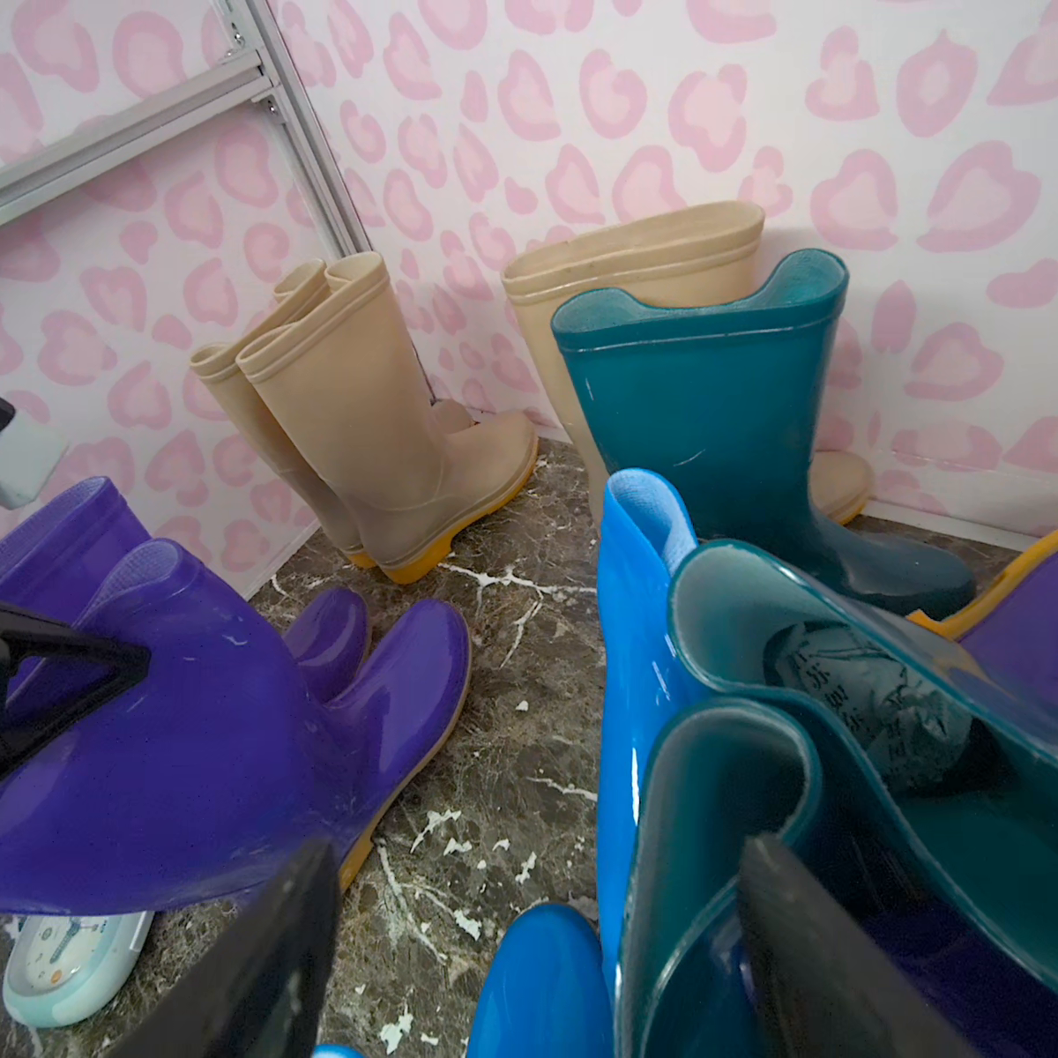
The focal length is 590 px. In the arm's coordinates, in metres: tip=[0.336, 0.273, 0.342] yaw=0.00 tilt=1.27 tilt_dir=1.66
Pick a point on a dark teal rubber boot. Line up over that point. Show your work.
Dark teal rubber boot: at (700, 871)
Going straight down, the gripper lands at: (612, 967)
Error right in the image ~ 0.024 m
Error up in the image ~ 0.016 m
Image right, in the arm's axes = (cos(yaw), sin(yaw)) = (cos(0.00), sin(0.00)) = (1.000, 0.000)
Image up, in the arm's axes = (-sin(yaw), cos(yaw)) = (0.000, 1.000)
Move = error right * image right + error up * image up = 0.024 * (1.000, 0.000) + 0.016 * (0.000, 1.000) = (0.024, 0.016) m
Target = tip + move = (0.336, 0.273) + (0.024, 0.016) = (0.360, 0.289) m
Distance to move = sqrt(0.024**2 + 0.016**2) = 0.029 m
Lined up to begin with (within 0.02 m)? 0.029 >= 0.02, so no
